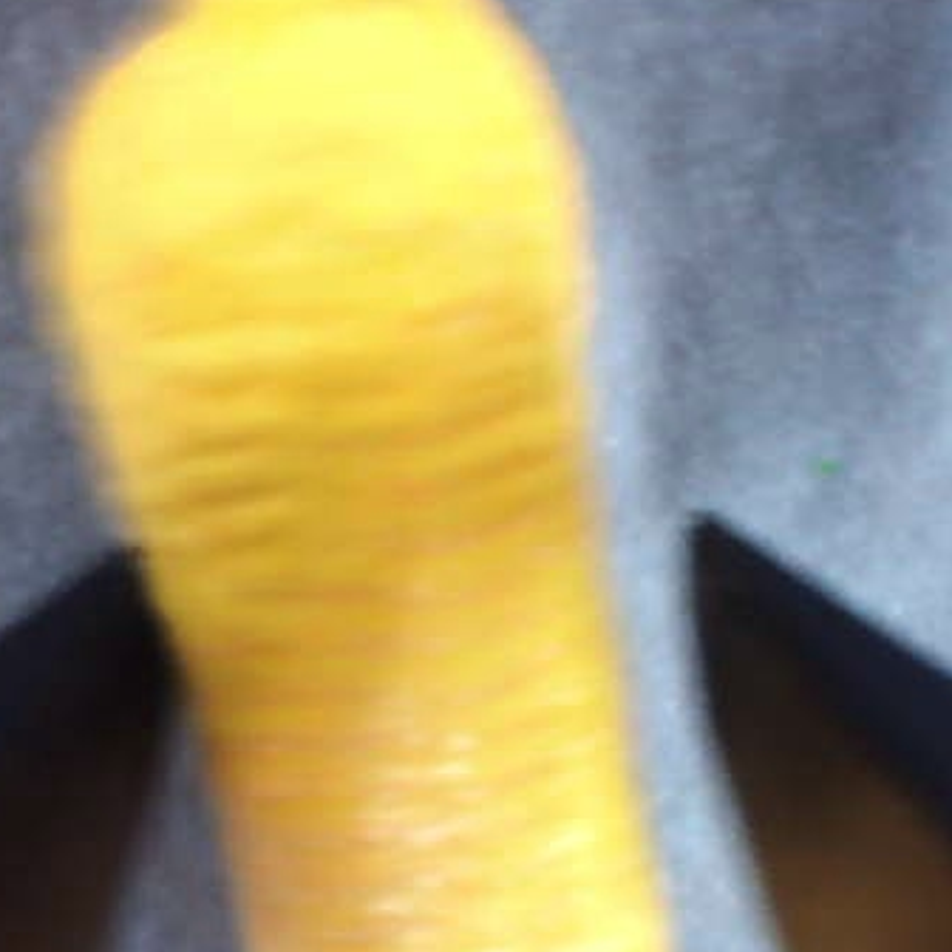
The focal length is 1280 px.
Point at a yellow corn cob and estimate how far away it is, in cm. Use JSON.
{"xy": [315, 270], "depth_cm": 10.0}
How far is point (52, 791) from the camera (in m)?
0.096
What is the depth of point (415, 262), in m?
0.102
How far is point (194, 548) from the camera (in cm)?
10.7
